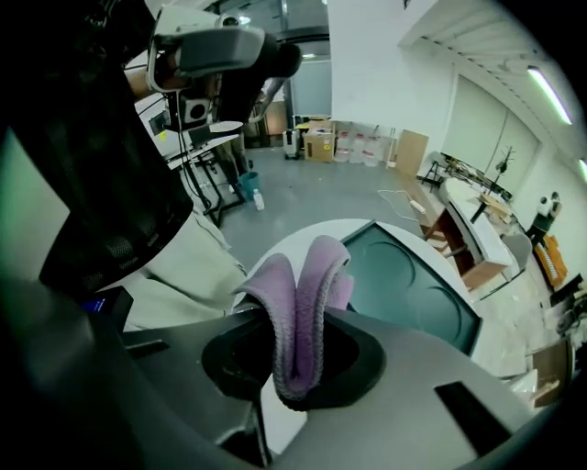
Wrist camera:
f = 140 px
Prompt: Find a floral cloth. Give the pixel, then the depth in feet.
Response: I'd need a view that shows the floral cloth, and this one doesn't.

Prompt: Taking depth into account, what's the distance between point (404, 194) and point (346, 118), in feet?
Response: ~6.2 ft

